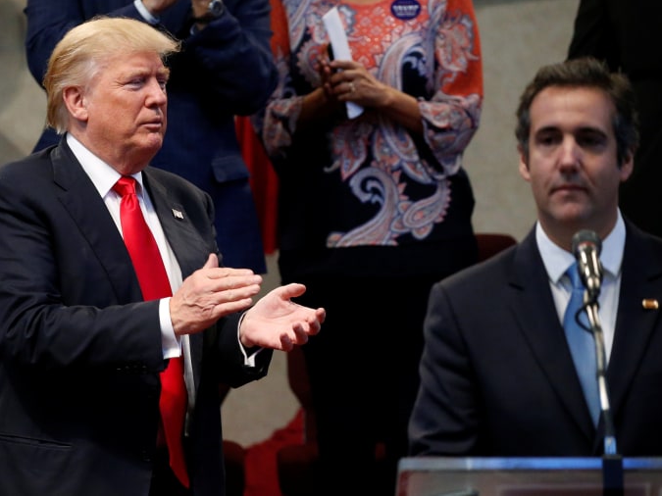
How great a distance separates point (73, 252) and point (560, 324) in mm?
1019

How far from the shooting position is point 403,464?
3.98 m

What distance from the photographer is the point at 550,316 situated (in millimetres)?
5732

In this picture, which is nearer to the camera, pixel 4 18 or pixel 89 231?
pixel 89 231

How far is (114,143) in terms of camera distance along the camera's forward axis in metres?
5.74

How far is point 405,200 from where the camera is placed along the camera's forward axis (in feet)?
24.9

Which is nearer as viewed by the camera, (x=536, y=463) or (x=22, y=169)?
(x=536, y=463)

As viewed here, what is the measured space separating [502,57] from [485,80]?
0.38ft

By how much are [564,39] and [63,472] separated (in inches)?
238

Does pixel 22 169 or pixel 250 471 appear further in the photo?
pixel 250 471

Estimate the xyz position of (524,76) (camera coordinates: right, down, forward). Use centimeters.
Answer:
(77, -68, 1106)

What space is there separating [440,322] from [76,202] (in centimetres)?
82

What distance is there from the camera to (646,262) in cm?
590

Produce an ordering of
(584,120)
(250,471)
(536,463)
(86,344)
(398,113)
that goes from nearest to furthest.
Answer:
(536,463) → (86,344) → (584,120) → (398,113) → (250,471)

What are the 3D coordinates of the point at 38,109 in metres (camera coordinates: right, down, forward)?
(-1.10, -0.52, 10.40)

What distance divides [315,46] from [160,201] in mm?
1850

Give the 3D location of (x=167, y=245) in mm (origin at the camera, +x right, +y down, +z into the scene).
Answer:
(-345, -5, 5835)

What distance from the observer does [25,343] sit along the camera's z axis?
5.23 m

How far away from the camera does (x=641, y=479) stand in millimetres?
3898

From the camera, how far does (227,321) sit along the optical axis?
581cm

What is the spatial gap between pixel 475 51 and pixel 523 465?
415cm

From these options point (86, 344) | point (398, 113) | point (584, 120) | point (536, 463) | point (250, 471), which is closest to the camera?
point (536, 463)

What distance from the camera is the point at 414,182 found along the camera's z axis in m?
7.63
